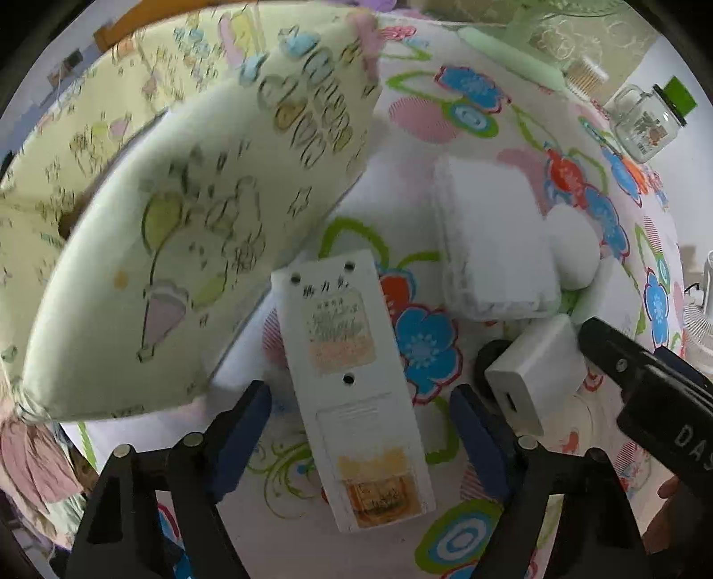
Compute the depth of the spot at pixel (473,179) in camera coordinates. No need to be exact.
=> around 12 cm
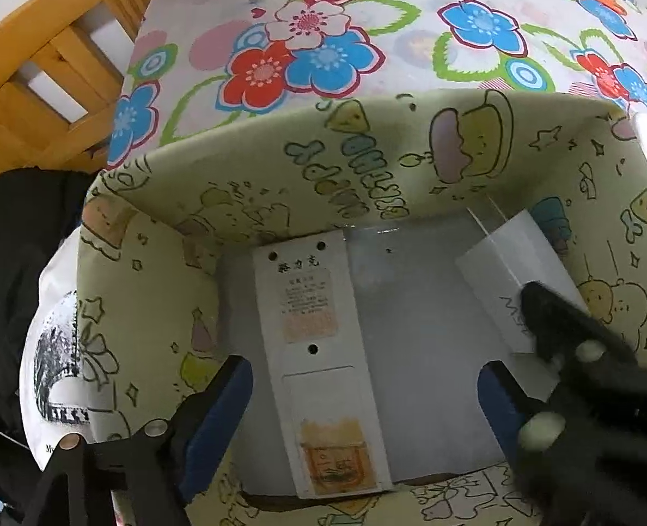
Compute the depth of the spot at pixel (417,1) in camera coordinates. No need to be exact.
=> around 22 cm
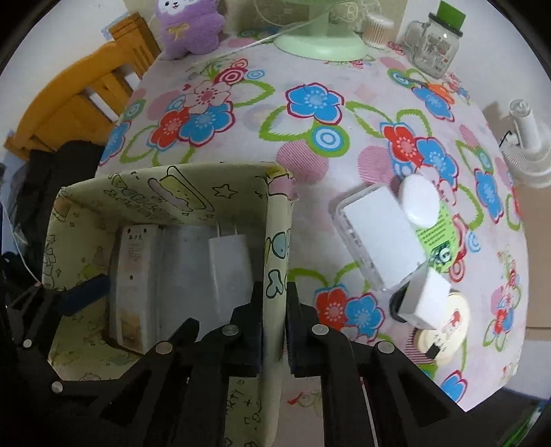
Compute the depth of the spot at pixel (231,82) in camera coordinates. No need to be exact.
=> around 25 cm
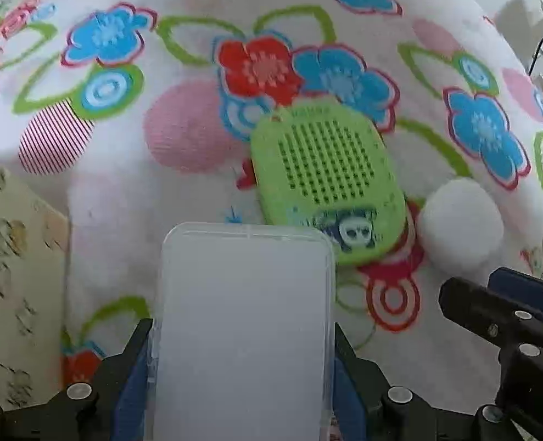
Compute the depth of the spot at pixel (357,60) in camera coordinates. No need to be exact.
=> around 21 cm
